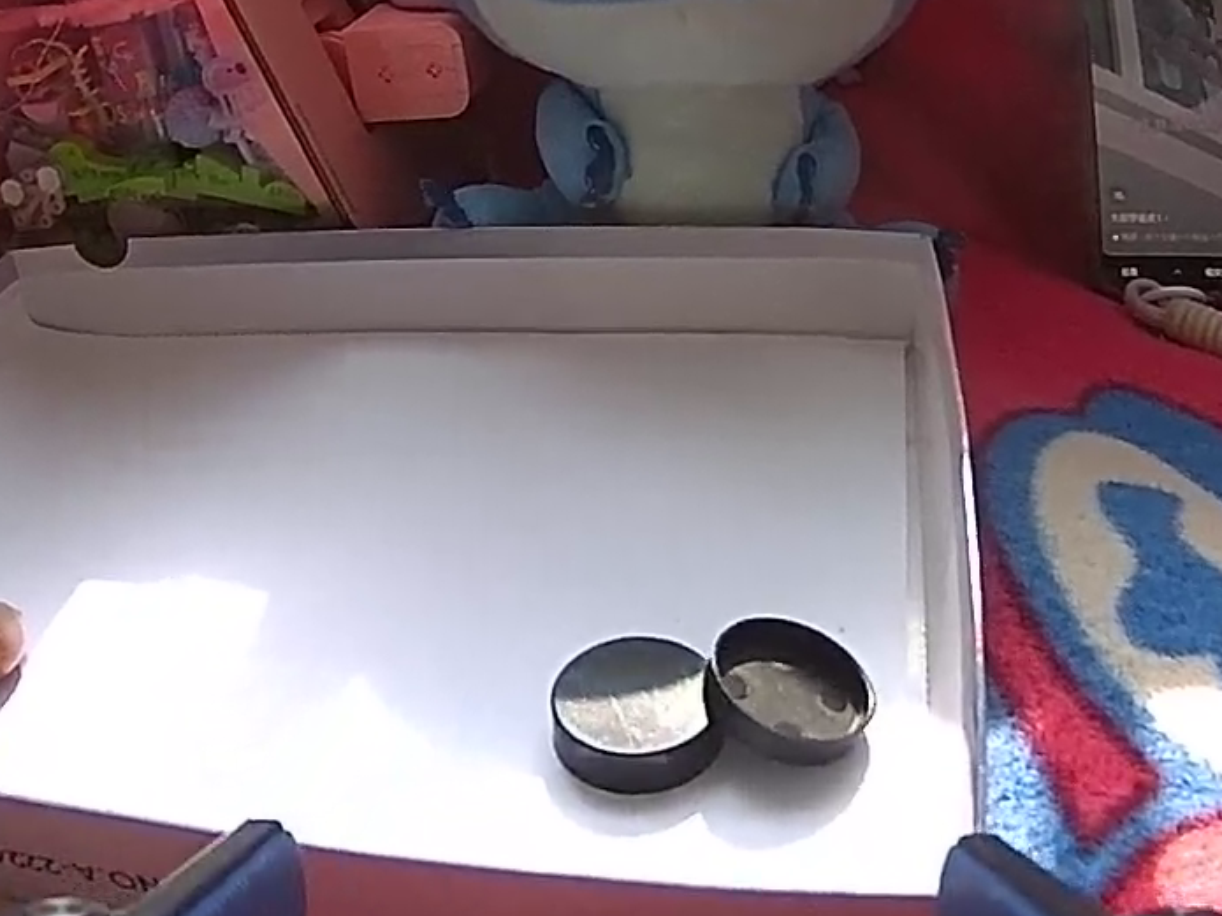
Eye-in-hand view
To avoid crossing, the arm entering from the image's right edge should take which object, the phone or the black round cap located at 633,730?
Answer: the phone
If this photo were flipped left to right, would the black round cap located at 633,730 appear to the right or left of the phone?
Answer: right
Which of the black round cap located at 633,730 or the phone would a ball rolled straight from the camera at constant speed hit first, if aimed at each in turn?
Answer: the black round cap
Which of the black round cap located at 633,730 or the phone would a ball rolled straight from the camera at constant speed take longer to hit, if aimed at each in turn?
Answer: the phone
